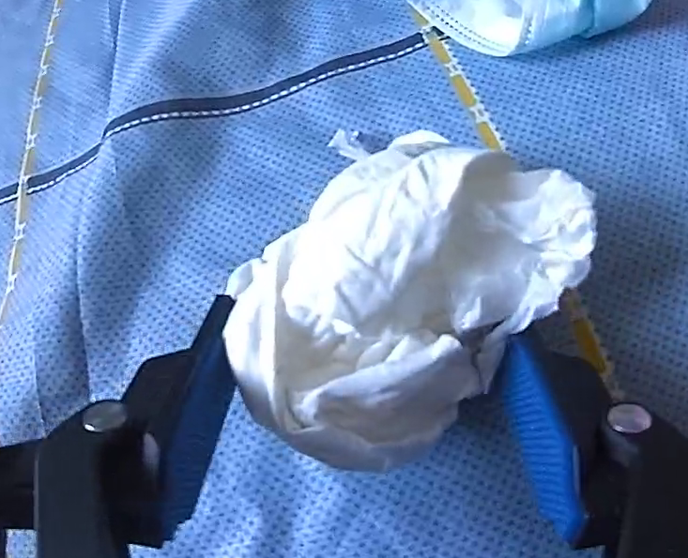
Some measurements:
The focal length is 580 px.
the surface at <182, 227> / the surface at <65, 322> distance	45 millimeters.
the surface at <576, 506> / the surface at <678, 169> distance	106 millimeters.
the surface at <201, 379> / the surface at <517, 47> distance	128 millimeters.
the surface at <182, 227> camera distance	162 millimeters.
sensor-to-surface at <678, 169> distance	136 millimeters.
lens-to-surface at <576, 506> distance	70 millimeters.
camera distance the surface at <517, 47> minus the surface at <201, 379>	59 millimeters.
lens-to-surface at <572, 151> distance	145 millimeters.
